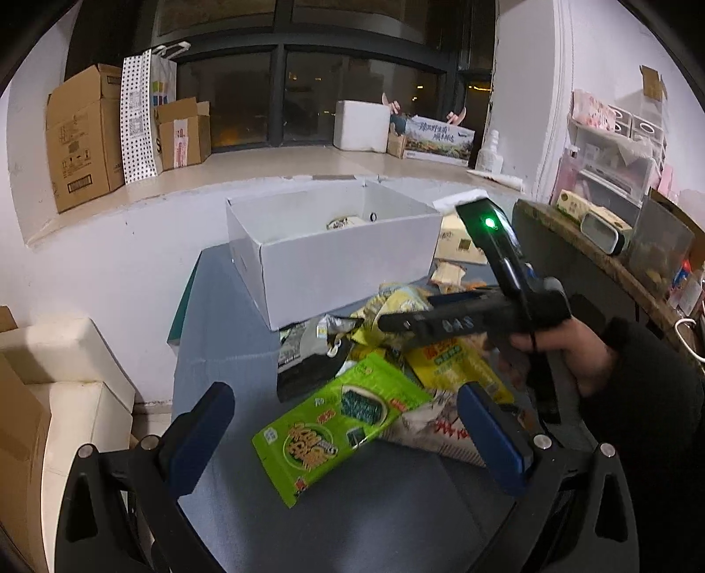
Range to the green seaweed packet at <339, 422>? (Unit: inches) 8
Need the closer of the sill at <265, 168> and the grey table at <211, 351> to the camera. grey table
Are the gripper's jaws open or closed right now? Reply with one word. Open
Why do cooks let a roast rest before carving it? So it keeps more of its juices
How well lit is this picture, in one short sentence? The room is lit well enough to see things clearly, while it is dark outside the windows.
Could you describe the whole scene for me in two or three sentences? A gripper reaches over a blue-grey table holding a large open white box and several colorful packets. On the right, someone's hand holds a black device with a small green light. Behind the table, cardboard boxes and other items sit on a ledge beneath dark windows, and a cluttered counter stands to the right.
